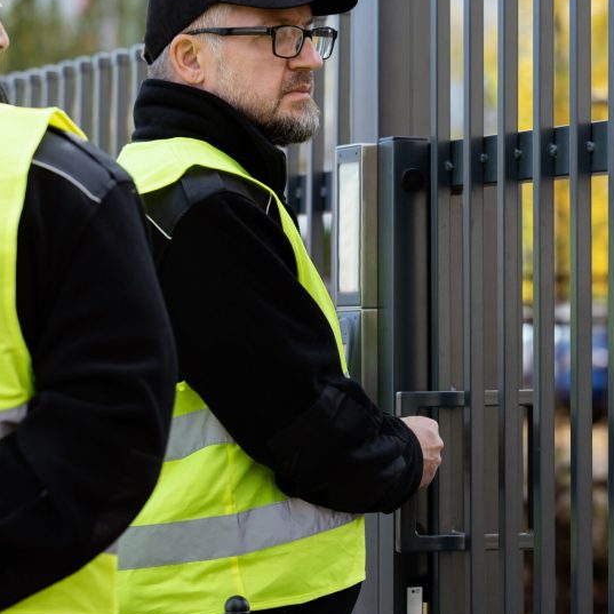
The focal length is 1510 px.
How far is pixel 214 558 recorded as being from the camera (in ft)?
8.17

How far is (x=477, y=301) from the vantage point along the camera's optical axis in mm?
3088

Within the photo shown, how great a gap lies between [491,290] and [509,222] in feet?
0.61

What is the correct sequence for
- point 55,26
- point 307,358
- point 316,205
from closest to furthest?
point 307,358, point 316,205, point 55,26

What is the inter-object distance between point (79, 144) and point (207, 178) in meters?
0.68

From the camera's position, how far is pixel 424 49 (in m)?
3.45

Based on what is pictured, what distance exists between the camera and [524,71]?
27.9 ft

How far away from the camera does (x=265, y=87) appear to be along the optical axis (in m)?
2.81

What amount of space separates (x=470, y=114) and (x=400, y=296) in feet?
1.34

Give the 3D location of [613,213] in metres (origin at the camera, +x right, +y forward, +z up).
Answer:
(0.56, 2.80, 0.17)

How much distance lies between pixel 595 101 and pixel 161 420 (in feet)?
16.9

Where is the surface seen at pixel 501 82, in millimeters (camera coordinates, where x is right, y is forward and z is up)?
(386, 3013, 445)

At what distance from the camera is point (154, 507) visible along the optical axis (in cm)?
253

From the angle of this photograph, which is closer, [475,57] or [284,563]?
[284,563]

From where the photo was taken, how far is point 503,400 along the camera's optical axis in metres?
3.01

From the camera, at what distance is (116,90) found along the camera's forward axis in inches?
180

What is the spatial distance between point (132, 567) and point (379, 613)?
880 mm

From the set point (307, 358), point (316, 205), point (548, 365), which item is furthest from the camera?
point (316, 205)

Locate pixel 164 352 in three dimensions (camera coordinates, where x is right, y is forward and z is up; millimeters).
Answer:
(-167, 1765, -53)

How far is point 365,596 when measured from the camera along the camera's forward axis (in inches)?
130

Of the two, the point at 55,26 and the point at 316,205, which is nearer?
the point at 316,205

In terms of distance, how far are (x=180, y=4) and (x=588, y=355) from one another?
101 centimetres

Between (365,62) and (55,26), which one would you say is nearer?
(365,62)
